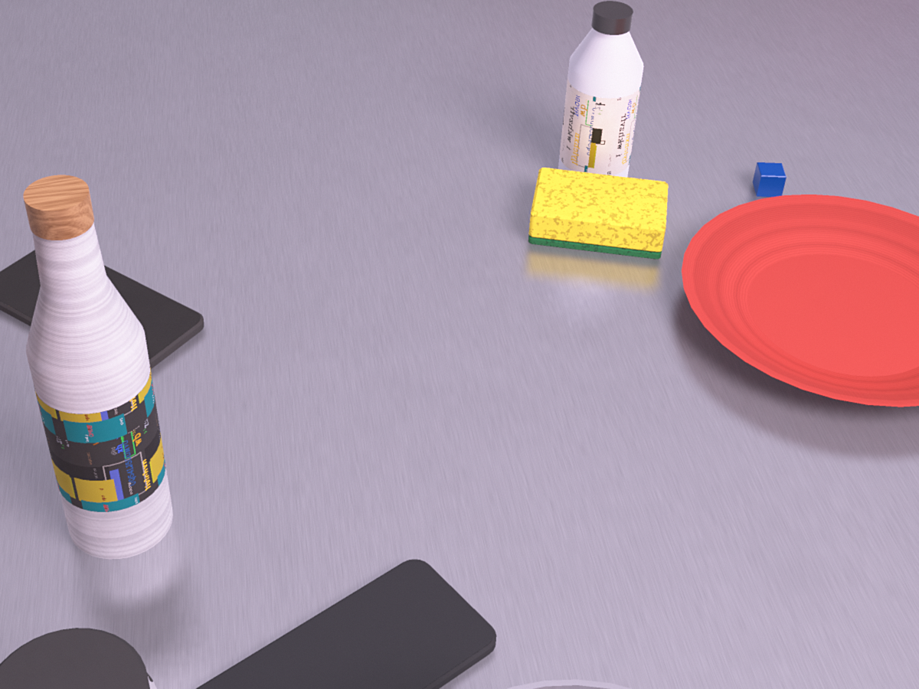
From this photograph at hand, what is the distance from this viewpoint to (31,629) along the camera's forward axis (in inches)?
27.58

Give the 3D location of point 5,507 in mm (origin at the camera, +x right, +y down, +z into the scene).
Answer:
(-268, 96, 766)

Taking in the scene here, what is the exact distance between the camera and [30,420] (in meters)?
0.821

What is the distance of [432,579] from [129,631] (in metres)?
0.167

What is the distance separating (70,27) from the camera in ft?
3.990

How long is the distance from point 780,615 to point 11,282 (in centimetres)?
56.5

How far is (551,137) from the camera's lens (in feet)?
3.612

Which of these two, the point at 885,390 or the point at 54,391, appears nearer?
the point at 54,391

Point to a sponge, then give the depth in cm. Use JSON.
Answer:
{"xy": [599, 213], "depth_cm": 96.8}

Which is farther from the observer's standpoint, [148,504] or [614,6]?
[614,6]

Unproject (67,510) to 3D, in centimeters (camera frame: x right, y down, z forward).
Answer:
(-22.0, 9.3, 72.6)

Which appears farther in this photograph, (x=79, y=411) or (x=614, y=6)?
(x=614, y=6)

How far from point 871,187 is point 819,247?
0.373ft

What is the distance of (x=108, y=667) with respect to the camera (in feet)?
1.730

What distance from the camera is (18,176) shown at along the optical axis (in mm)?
1026

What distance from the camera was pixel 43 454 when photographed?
2.622ft

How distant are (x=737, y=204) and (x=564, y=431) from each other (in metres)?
0.306

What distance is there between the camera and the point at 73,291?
2.068 ft
